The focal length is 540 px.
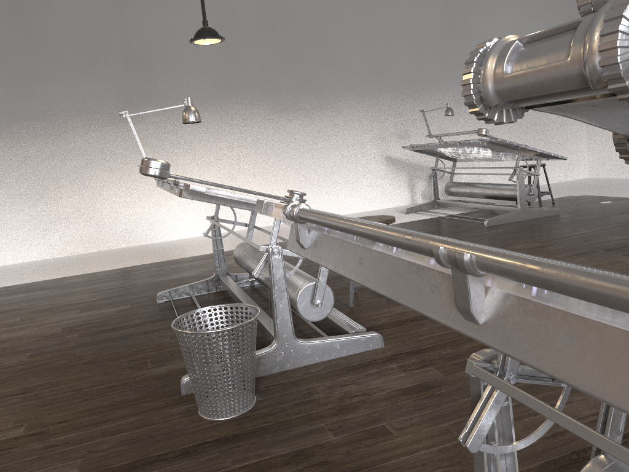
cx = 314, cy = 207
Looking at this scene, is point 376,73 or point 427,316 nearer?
point 427,316

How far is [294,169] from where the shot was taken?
7.73 m

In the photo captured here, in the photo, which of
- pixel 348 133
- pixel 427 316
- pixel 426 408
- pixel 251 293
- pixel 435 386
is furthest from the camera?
pixel 348 133

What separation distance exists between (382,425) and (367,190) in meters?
6.32

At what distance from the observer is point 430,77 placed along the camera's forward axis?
8364mm

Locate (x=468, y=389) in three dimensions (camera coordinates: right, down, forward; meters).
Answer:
(0.60, 0.71, 2.14)

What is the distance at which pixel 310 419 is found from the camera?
2.03 metres

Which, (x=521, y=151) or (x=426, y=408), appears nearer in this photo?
(x=426, y=408)

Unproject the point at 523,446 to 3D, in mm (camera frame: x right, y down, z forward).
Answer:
(388, 443, 1009)

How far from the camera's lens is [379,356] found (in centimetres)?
255

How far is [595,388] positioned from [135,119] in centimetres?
723

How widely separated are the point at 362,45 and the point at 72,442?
6.94m

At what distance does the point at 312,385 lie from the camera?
232cm

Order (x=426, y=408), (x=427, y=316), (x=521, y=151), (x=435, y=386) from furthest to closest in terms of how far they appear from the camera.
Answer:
(x=521, y=151), (x=435, y=386), (x=426, y=408), (x=427, y=316)

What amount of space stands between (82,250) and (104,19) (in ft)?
9.50

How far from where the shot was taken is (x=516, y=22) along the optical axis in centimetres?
882

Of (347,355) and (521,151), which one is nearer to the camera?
(347,355)

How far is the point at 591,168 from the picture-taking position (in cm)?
946

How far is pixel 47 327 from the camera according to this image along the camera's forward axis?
3.64 meters

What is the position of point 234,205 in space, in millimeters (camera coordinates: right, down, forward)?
(-361, -9, 2447)

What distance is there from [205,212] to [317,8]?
10.7 feet

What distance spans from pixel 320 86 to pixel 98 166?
3.20m

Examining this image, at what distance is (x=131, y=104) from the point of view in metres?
6.95
